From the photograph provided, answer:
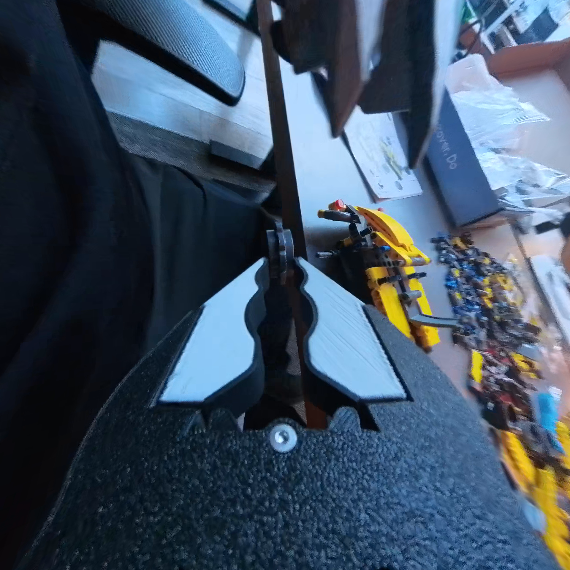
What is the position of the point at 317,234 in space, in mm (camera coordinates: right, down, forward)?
(30, -46, 218)

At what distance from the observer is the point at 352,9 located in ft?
0.342

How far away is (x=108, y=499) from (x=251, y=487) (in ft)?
0.084

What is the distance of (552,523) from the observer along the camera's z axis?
24.0 cm

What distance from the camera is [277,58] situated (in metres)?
0.265

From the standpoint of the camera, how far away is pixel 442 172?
362 mm

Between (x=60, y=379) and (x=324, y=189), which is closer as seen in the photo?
(x=60, y=379)

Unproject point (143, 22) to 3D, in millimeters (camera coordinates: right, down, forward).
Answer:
(-125, -233, 212)

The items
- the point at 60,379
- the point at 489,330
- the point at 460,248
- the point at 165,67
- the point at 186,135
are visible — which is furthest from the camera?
the point at 186,135

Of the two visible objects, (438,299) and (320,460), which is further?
(438,299)

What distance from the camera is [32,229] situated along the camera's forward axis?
111mm

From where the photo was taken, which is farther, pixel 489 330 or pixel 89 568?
pixel 489 330

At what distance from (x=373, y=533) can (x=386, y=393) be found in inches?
1.22

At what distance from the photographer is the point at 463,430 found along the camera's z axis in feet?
0.187

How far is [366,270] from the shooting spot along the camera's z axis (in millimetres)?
185

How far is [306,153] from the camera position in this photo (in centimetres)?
24.3

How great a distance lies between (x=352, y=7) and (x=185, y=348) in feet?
0.513

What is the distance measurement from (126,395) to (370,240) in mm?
183

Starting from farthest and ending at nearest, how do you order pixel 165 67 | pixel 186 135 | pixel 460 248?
pixel 186 135, pixel 460 248, pixel 165 67

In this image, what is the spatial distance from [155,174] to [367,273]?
23.5 centimetres

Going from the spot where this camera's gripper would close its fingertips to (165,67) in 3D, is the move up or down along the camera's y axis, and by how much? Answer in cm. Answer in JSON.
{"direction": "up", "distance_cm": 20.2}

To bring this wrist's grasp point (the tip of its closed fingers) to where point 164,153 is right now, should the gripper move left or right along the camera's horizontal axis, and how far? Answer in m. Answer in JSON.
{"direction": "left", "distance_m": 0.451}

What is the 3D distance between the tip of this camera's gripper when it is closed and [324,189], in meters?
0.128

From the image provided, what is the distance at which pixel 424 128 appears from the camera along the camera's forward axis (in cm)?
15.3

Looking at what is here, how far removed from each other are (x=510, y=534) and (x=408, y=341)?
4.6 centimetres

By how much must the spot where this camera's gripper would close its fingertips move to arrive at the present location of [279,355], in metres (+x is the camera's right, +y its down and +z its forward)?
(-0.010, 0.150, 0.310)

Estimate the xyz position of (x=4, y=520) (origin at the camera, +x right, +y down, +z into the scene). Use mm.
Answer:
(-129, 109, 110)
